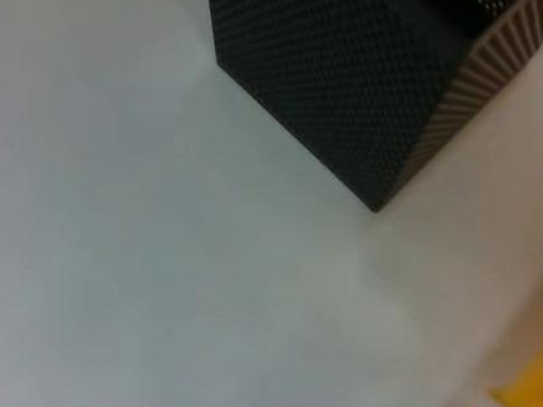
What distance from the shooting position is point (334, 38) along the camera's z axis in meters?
0.167

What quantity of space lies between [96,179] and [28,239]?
0.027 metres

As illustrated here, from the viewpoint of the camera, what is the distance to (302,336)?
0.732 ft

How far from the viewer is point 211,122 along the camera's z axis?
0.788 ft

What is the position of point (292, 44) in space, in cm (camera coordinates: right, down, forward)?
(0.5, -3.8, 18.7)

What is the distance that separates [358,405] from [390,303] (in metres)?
0.031

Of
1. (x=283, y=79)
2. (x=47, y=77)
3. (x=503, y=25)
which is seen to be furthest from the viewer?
(x=47, y=77)

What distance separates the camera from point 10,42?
24.6 centimetres

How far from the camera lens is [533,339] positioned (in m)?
0.225

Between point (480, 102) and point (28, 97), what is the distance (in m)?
0.138

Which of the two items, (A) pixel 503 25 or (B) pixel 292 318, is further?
(B) pixel 292 318

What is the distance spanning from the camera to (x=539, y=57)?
24.9 cm

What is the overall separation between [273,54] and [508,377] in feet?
0.376

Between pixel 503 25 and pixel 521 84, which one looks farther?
pixel 521 84

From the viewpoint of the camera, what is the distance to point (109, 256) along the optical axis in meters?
0.228

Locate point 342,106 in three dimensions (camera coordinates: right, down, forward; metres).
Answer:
(0.018, -0.024, 0.191)

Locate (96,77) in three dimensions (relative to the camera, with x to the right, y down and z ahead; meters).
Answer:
(-0.055, -0.040, 0.243)

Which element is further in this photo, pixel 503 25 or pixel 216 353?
pixel 216 353

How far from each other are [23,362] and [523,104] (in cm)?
17.2

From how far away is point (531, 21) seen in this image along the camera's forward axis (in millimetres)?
170

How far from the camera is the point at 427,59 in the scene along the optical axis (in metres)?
0.143

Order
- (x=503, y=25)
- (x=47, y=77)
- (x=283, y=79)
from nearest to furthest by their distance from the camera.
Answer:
(x=503, y=25)
(x=283, y=79)
(x=47, y=77)

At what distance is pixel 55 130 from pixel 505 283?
0.145 metres
